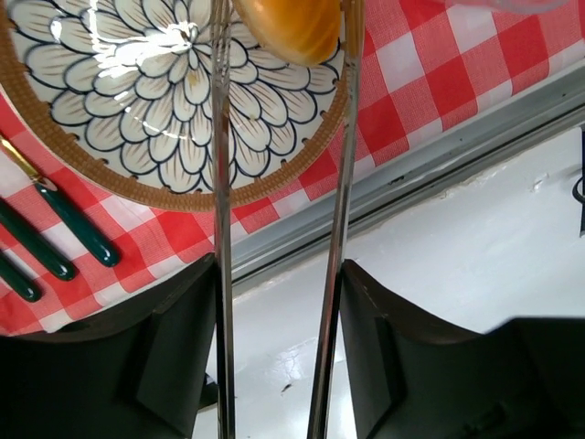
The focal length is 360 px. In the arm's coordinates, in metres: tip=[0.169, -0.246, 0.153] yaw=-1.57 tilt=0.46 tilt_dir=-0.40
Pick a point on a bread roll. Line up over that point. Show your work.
Bread roll: at (292, 27)
Spot straight below the gripper: (254, 173)
Offset right in the picture ≈ 0.021 m
Offset up in the picture ≈ 0.090 m
Picture right, in the arm's axes = (cos(yaw), sin(yaw)) = (cos(-1.57), sin(-1.57)) = (0.001, -1.000)
Picture up, in the arm's axes = (-sin(yaw), cos(yaw)) = (1.000, 0.001)
Move = offset right × picture right + offset up × picture up = 0.021 × (0.001, -1.000) + 0.090 × (1.000, 0.001) = (0.090, -0.021) m
Goal = tip + move = (0.169, -0.246) + (0.090, -0.021) = (0.259, -0.267) m
Distance to move = √(0.090² + (-0.021)²) = 0.092 m
Lined up before moving (within 0.02 m)? 0.092 ≥ 0.02, so no
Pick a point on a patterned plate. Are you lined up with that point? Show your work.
Patterned plate: at (138, 82)
Spot straight below the gripper: (254, 173)
Offset right in the picture ≈ -0.070 m
Offset up in the picture ≈ 0.060 m
Picture right, in the arm's axes = (cos(yaw), sin(yaw)) = (cos(-1.57), sin(-1.57)) = (0.001, -1.000)
Picture up, in the arm's axes = (-sin(yaw), cos(yaw)) = (1.000, 0.001)
Move = offset right × picture right + offset up × picture up = -0.070 × (0.001, -1.000) + 0.060 × (1.000, 0.001) = (0.060, 0.070) m
Goal = tip + move = (0.169, -0.246) + (0.060, 0.070) = (0.229, -0.176) m
Distance to move = √(0.060² + 0.070²) = 0.092 m
Lined up (within 0.02 m)? 0.092 ≥ 0.02, so no
